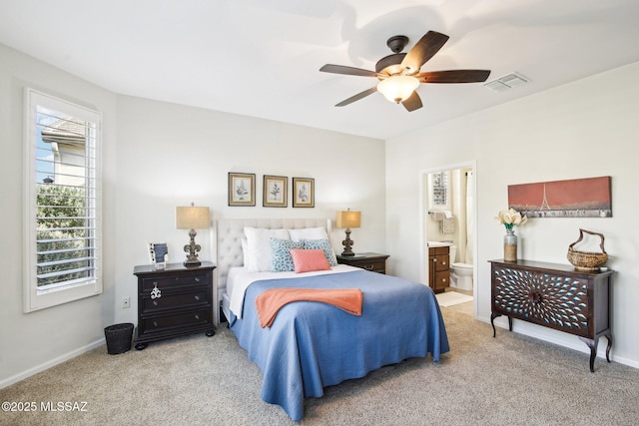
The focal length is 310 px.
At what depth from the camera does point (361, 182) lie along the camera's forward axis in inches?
210

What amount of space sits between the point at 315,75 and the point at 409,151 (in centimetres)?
263

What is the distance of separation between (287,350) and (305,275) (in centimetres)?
126

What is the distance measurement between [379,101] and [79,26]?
2.88 meters

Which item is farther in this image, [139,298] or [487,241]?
[487,241]

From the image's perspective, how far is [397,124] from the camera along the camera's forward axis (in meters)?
4.65

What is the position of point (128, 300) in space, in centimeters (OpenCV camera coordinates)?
(-218, 100, 353)

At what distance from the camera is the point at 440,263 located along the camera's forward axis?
5.34 m

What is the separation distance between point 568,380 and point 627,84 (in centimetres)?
271

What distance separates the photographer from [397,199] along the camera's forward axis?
211 inches

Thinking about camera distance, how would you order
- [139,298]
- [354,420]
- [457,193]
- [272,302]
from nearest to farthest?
[354,420] < [272,302] < [139,298] < [457,193]

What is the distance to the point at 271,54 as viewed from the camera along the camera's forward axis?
104 inches

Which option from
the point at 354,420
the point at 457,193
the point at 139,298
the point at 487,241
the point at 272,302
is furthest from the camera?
the point at 457,193

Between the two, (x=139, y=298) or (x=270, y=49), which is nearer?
(x=270, y=49)

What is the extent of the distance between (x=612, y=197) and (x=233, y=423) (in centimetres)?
381

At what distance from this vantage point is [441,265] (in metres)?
5.36

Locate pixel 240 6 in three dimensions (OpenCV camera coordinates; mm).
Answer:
(-525, -1367, 2049)

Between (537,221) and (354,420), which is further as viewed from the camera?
(537,221)

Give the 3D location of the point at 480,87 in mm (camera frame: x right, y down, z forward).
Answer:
(1739, -1357, 3340)

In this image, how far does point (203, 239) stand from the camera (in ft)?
13.0

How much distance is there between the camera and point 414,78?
231 cm

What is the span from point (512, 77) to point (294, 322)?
10.2 feet

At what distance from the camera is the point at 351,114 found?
165 inches
